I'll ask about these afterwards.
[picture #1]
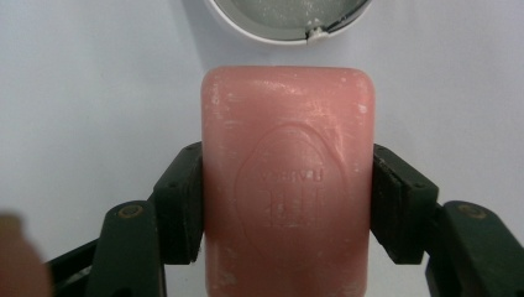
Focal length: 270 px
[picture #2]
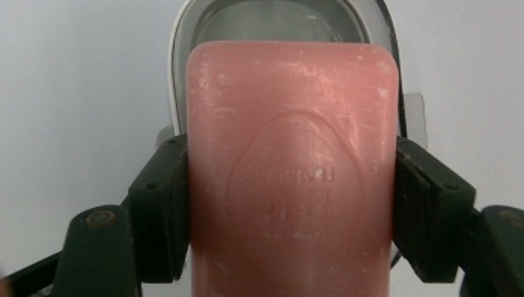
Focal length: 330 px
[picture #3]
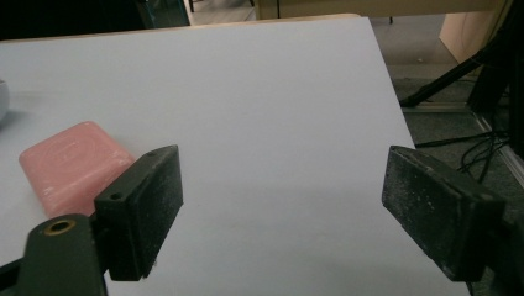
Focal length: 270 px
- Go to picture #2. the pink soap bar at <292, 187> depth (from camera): 7.7 cm
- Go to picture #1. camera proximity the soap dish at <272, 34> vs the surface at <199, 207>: the surface at <199, 207>
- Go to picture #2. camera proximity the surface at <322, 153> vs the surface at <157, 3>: the surface at <322, 153>
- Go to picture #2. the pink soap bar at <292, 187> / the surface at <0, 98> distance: 17.4 cm
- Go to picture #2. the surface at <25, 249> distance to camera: 17.5 cm
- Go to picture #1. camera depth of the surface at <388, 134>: 16.7 cm
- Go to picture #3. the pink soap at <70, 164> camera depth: 15.9 cm
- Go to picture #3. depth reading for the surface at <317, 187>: 15.8 cm
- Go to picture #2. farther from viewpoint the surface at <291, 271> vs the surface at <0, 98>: the surface at <0, 98>
